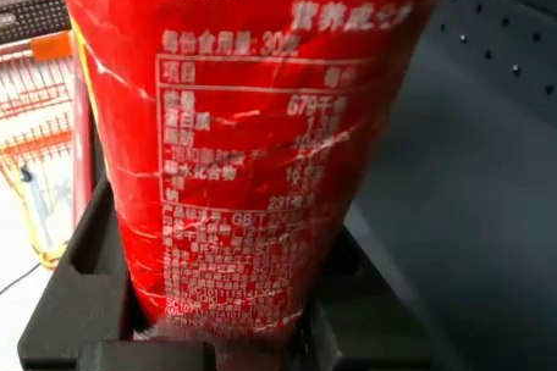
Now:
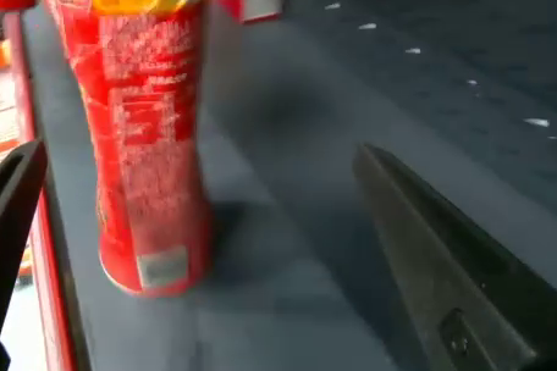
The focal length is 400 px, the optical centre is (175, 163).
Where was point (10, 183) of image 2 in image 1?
on the gripper
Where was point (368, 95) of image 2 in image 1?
[531, 126]
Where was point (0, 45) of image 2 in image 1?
[67, 34]
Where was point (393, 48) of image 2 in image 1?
out of view
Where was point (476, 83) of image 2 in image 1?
out of view
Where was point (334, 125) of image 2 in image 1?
[483, 164]
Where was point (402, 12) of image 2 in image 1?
out of view
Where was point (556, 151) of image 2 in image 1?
out of view
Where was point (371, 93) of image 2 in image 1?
[538, 123]
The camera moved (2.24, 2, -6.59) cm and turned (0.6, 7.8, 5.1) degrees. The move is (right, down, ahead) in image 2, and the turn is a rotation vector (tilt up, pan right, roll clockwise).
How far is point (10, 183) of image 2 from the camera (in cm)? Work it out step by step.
Same point in image 1: it moves with the camera, so can't triangulate
Estimated depth ≈ 9.7 cm
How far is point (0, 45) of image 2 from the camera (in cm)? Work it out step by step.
Same point in image 1: (67, 34)
Lens distortion: small
Corrected for the turn = (67, 34) rotated by (-0.6, -7.8, -5.1) degrees = (-5, 45)
Disparity in x = -5 − 0 = -5 px, too small to triangulate
Estimated depth ≈ 75.3 cm
